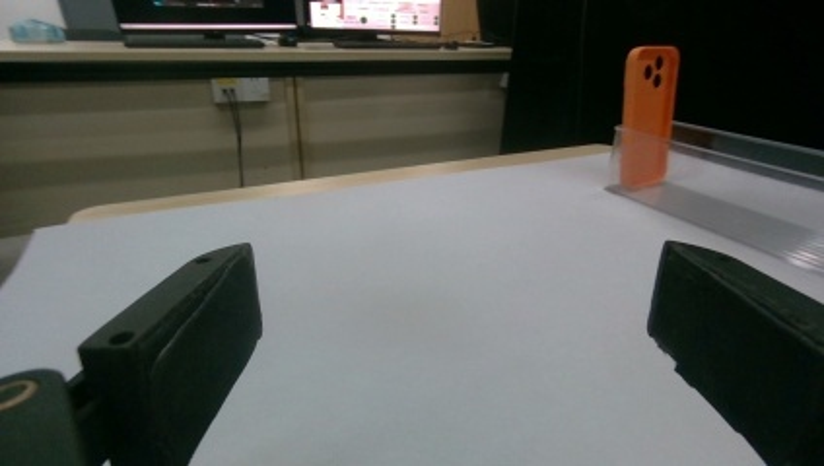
Input: Estimate the actual length of the orange case. In millimetres, please. Just the number.
Output: 148
